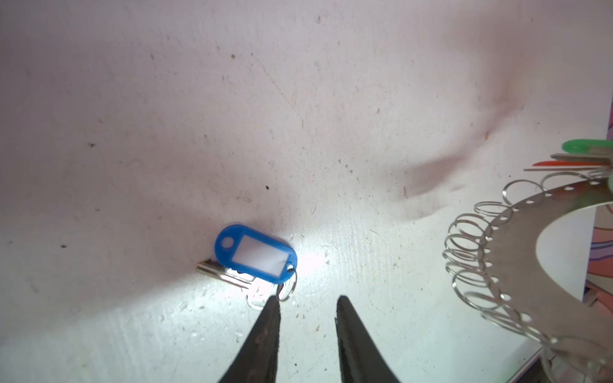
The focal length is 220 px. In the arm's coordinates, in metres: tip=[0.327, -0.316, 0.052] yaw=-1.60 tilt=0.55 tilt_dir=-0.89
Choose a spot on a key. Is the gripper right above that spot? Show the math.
Key: pixel (215, 270)
Where the gripper would land: (278, 269)
Gap right in the picture ≈ -0.034 m
Gap up in the picture ≈ 0.007 m
Picture right, in the arm's axes = (cos(yaw), sin(yaw)) = (cos(-1.60), sin(-1.60)) = (-0.029, -1.000)
Picture up, in the arm's axes = (-sin(yaw), cos(yaw)) = (1.000, -0.029)
Move = gap right × picture right + gap up × picture up = -0.034 × (-0.029, -1.000) + 0.007 × (1.000, -0.029) = (0.008, 0.034) m
Target = tip + move = (0.327, -0.316) + (0.008, 0.034) = (0.335, -0.282) m
Length of the move = √(0.008² + 0.034²) = 0.035 m
Lined up (within 0.02 m)? 0.035 ≥ 0.02, so no
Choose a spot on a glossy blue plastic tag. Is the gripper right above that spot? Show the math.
Glossy blue plastic tag: pixel (255, 254)
Where the gripper would land: (278, 269)
Gap right in the picture ≈ -0.013 m
Gap up in the picture ≈ 0.012 m
Picture right, in the arm's axes = (cos(yaw), sin(yaw)) = (cos(-1.60), sin(-1.60)) = (-0.029, -1.000)
Picture up, in the arm's axes = (-sin(yaw), cos(yaw)) = (1.000, -0.029)
Move = gap right × picture right + gap up × picture up = -0.013 × (-0.029, -1.000) + 0.012 × (1.000, -0.029) = (0.012, 0.013) m
Target = tip + move = (0.327, -0.316) + (0.012, 0.013) = (0.339, -0.303) m
Length of the move = √(0.012² + 0.013²) = 0.018 m
Lined up (within 0.02 m)? 0.018 < 0.02, so yes
